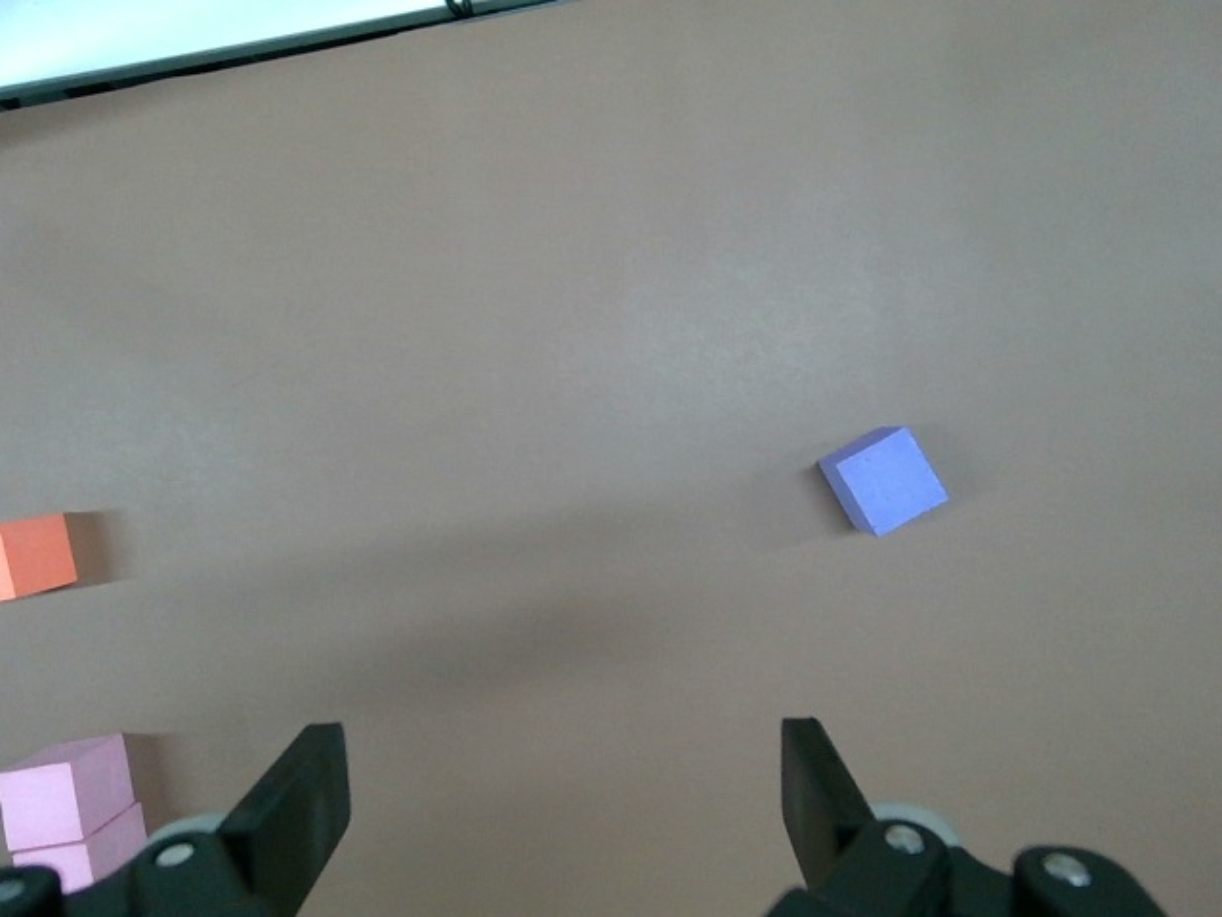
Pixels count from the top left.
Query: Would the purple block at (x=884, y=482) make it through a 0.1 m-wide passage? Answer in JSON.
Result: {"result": true}
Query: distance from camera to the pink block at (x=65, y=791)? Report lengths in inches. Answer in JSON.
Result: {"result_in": 21.8}
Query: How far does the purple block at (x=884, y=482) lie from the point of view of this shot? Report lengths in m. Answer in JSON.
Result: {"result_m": 0.531}
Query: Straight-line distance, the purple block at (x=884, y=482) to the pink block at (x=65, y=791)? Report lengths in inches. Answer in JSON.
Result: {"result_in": 25.8}
